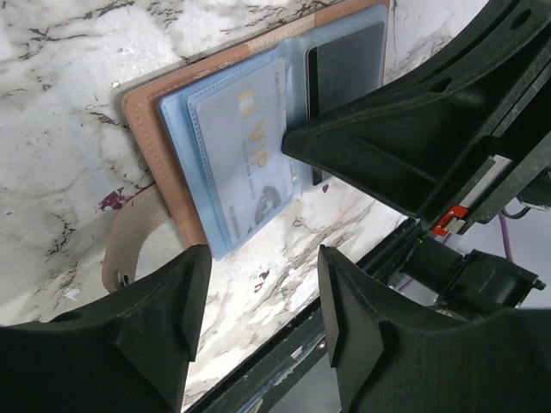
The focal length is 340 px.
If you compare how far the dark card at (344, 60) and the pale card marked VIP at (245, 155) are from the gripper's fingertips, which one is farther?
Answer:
the dark card
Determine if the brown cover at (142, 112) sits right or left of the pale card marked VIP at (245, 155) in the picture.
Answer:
left
